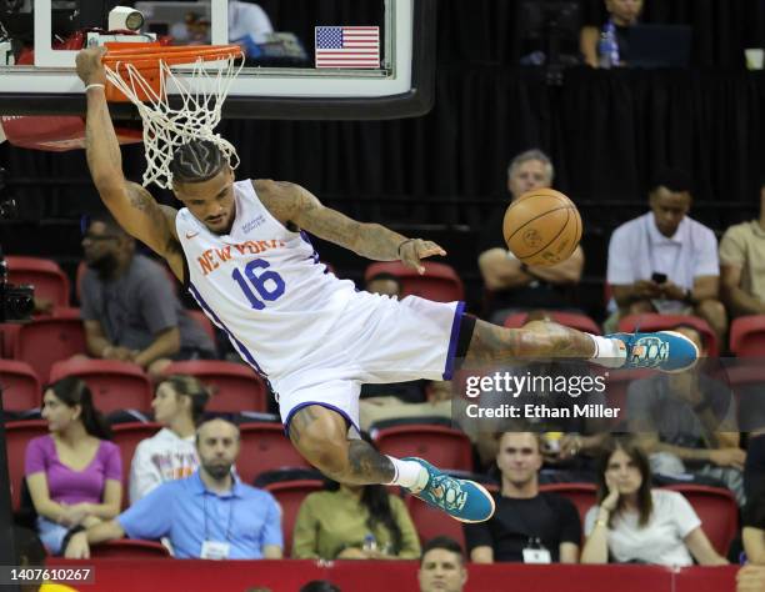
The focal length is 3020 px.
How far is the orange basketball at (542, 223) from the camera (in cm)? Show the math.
Edge pixels: (502, 228), (583, 228)
Real span ≈ 29.1 cm
Span in the image = 583 − 502 = 81 px
Depth = focal length × real span ÷ span in the image = 3020 × 29.1 ÷ 81 = 1085.0 cm
